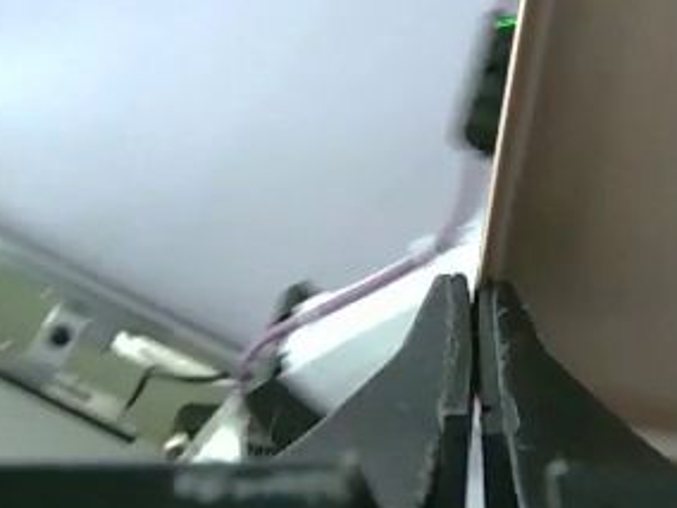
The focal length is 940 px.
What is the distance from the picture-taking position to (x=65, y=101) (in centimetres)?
90.2

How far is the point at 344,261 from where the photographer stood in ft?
3.109

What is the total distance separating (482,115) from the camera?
45.8 centimetres

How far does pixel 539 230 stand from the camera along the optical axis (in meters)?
0.138

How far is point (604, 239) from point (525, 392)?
2.07 inches

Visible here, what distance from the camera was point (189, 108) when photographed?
2.910 ft

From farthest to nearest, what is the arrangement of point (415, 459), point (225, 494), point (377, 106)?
1. point (377, 106)
2. point (415, 459)
3. point (225, 494)

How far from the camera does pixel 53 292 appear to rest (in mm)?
987

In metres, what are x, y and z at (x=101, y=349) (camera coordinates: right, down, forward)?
(-0.236, 0.094, 1.013)

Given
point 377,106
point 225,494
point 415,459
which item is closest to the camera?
point 225,494

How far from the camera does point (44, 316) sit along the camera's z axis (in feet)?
3.283

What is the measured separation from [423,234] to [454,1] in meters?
0.235

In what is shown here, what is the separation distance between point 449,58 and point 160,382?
1.528ft

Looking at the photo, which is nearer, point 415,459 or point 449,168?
point 415,459

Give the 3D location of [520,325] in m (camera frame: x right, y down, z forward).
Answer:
(0.022, 0.008, 0.109)

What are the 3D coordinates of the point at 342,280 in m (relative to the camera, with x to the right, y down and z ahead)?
(0.006, 0.025, 0.954)

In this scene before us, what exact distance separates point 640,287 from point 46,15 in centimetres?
81.3

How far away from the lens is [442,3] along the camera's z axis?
800mm

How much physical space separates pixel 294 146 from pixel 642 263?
76.7 centimetres

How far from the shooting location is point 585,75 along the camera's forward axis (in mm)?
125

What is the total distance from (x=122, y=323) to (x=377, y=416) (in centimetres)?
93.8

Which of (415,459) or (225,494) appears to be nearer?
(225,494)

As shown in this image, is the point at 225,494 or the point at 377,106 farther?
the point at 377,106
